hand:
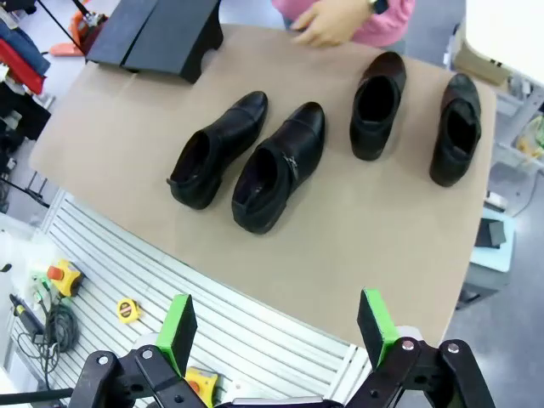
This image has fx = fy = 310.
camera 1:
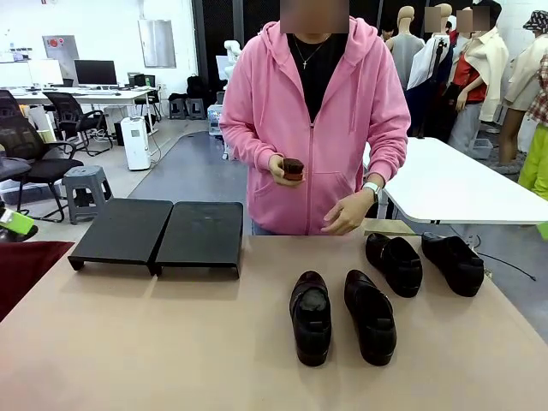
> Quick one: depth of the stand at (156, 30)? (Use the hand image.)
around 0.673 m
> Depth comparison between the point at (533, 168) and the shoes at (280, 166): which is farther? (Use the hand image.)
the point at (533, 168)
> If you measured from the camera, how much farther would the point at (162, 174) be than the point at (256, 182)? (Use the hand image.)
around 0.134 m
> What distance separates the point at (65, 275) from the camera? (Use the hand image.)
around 0.698 m
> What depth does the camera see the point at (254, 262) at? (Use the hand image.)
around 0.526 m
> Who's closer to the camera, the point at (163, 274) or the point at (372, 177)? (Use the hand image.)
the point at (372, 177)
